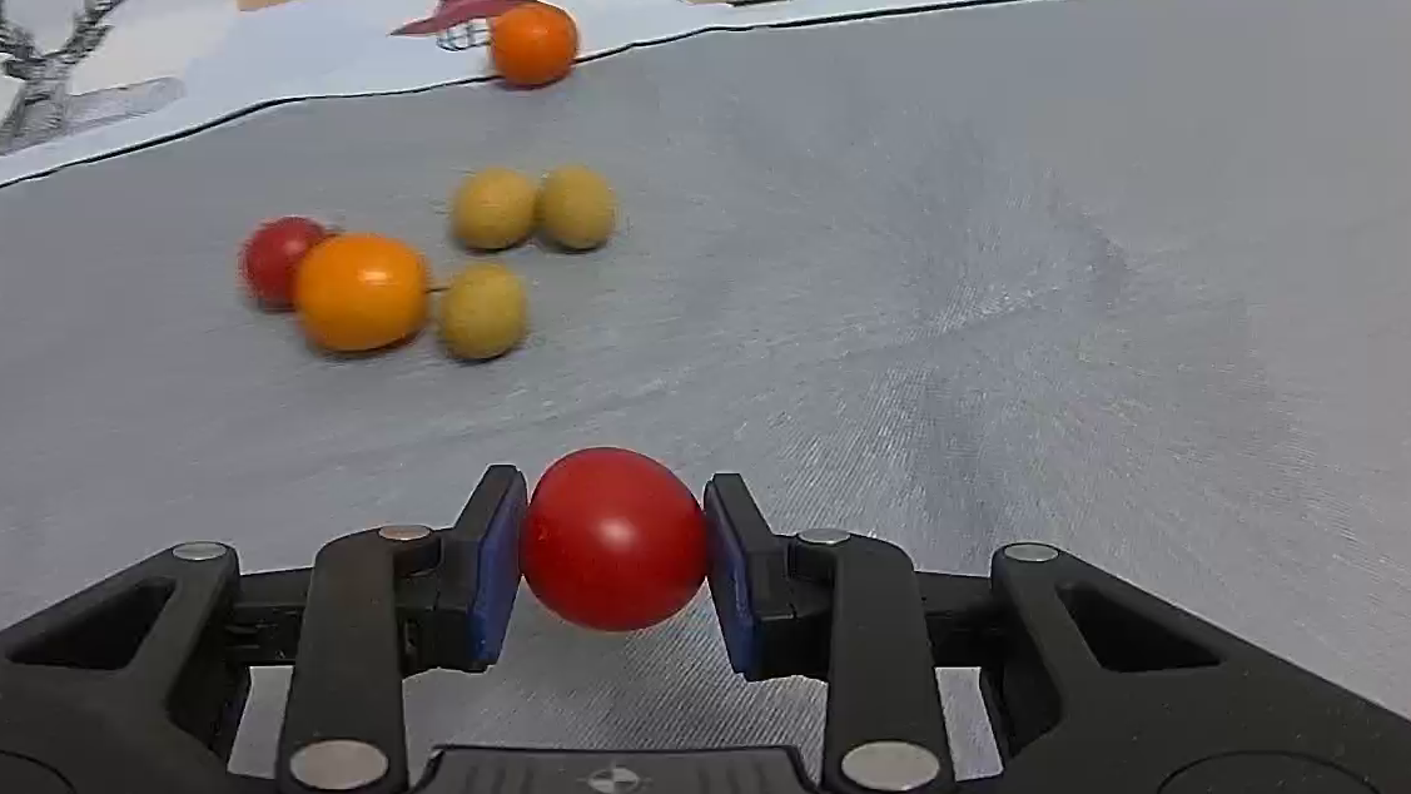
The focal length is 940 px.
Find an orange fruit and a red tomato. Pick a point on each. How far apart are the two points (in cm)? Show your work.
Orange fruit: pixel (358, 287), depth ~ 25.9 cm
Red tomato: pixel (615, 541), depth ~ 12.2 cm
Offset across the image ~ 8.0 cm
Depth offset = 25.9 - 12.2 = 13.7 cm
Distance = sqrt(offset across the image**2 + depth offset**2) = sqrt(8.0**2 + 13.7**2) = 15.9 cm
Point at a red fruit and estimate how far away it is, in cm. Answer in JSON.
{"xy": [274, 247], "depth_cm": 28.5}
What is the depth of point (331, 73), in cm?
42.0
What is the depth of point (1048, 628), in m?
0.07
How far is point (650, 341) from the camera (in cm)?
25.9
